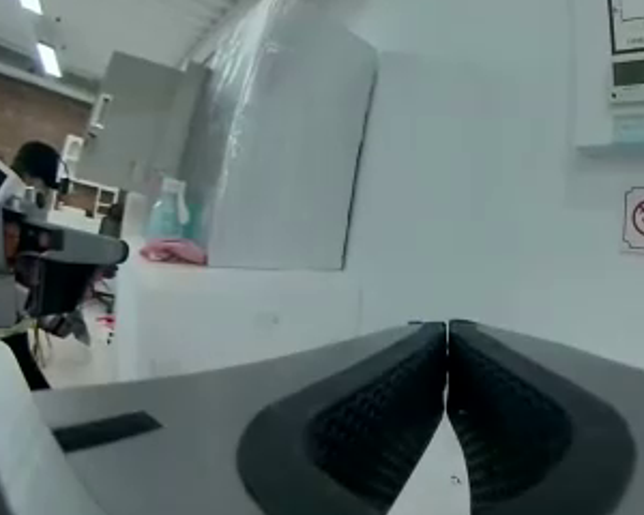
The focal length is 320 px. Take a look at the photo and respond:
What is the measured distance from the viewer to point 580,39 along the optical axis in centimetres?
37.0

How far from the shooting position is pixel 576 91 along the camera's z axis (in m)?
0.39

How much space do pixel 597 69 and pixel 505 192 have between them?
0.30 m

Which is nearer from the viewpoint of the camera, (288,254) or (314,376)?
(314,376)

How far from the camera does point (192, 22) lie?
2.54 m

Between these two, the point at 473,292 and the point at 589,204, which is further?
the point at 473,292

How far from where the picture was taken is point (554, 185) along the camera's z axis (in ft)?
1.55

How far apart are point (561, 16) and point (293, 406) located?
795 millimetres

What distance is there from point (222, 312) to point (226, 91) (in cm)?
52.7

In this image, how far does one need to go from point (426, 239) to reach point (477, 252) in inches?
5.37

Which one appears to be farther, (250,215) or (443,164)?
(250,215)

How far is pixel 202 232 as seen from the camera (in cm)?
77.8

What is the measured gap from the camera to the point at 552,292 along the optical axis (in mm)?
490

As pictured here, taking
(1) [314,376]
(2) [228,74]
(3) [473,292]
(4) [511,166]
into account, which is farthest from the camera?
(2) [228,74]

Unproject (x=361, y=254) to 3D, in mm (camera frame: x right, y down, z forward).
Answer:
(105, -7, 893)

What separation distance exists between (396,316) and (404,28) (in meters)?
0.83

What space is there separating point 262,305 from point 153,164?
638 millimetres

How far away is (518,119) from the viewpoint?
52.4 centimetres

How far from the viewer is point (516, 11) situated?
50.2 cm

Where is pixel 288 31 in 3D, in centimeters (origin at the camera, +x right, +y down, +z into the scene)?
(-12.1, -54.0, 70.3)

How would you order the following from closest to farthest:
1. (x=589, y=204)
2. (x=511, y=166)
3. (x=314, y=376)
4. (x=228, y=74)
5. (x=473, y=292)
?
(x=314, y=376) → (x=589, y=204) → (x=511, y=166) → (x=473, y=292) → (x=228, y=74)

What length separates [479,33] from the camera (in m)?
0.59

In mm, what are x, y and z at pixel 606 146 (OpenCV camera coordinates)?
(458, -161, 366)
